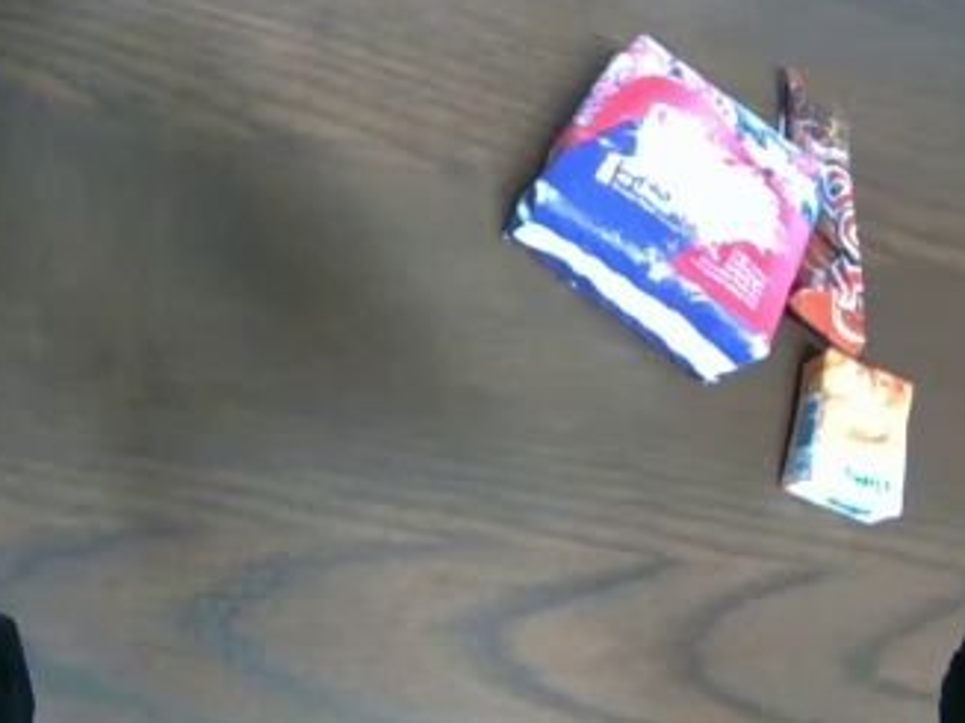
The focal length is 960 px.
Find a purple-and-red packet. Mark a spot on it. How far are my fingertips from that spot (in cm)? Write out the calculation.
Where the fingertips would meet: at (473, 668), depth ≈ 9.5 cm
Purple-and-red packet: at (671, 199), depth ≈ 46.4 cm
Ahead = object depth − fingertip depth = 46.4 − 9.5 = 36.9 cm
Right of the fingertips ≈ 9.2 cm
Down from the fingertips ≈ -9.7 cm
Total distance = √(ahead² + right² + down²) = √(36.9² + 9.2² + (-9.7)²) = 39.2 cm
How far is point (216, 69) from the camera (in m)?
0.450
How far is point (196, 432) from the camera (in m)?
0.392
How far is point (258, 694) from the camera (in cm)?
36.7
